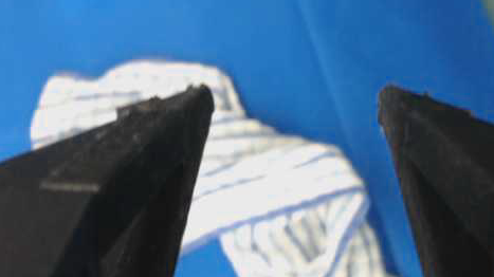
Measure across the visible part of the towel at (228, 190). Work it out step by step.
Actual size ≈ 10.4 cm
Opposite edges: (185, 253), (272, 128)
Apparent size = √((272 - 185)² + (253 - 128)²) = 152 px
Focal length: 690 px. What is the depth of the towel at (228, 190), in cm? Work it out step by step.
Depth = focal length × actual size / apparent size = 690 × 10.4 / 152 = 47.2 cm
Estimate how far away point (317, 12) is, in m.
0.557
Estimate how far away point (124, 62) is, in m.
0.516
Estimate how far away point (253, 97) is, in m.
0.520
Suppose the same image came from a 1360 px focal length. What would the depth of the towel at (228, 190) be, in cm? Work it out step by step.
Depth = focal length × actual size / apparent size = 1360 × 10.4 / 152 = 93.1 cm
